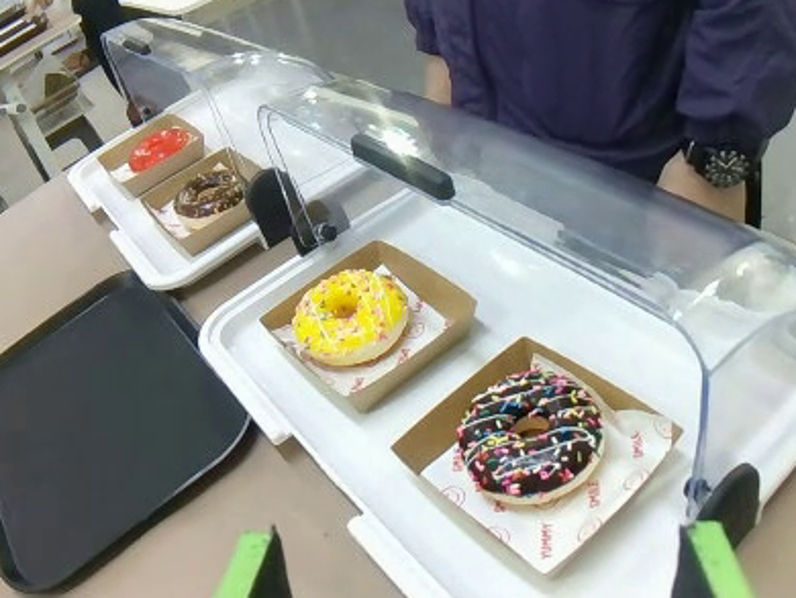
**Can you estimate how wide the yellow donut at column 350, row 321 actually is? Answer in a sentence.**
The real width of the yellow donut at column 350, row 321 is roughly 9.0 cm.

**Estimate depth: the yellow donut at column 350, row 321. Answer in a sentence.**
The range from the camera to the yellow donut at column 350, row 321 is 56.4 cm.

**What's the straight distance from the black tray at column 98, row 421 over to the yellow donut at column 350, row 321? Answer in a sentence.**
The Euclidean distance from the black tray at column 98, row 421 to the yellow donut at column 350, row 321 measures 26.2 cm.

